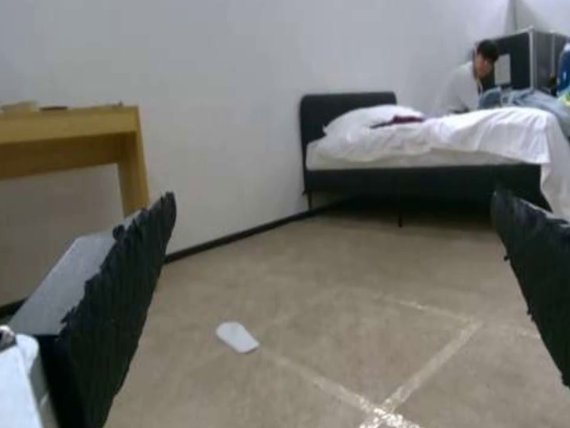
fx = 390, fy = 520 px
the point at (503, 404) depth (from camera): 3.2 ft
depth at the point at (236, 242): 9.8 ft
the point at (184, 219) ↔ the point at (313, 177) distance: 3.8 ft
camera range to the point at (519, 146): 6.7 ft
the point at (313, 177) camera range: 11.1 ft
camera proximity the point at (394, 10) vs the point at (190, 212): The point at (190, 212)
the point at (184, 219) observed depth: 9.0 ft
